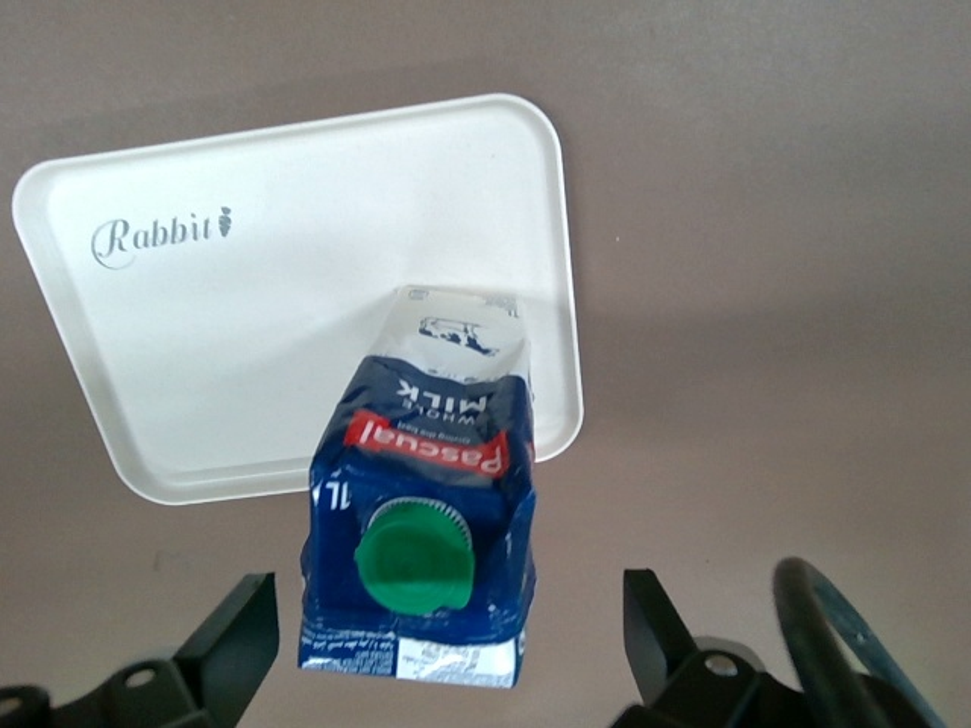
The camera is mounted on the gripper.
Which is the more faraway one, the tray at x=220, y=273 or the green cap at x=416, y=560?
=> the tray
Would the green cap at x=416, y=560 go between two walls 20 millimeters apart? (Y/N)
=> N
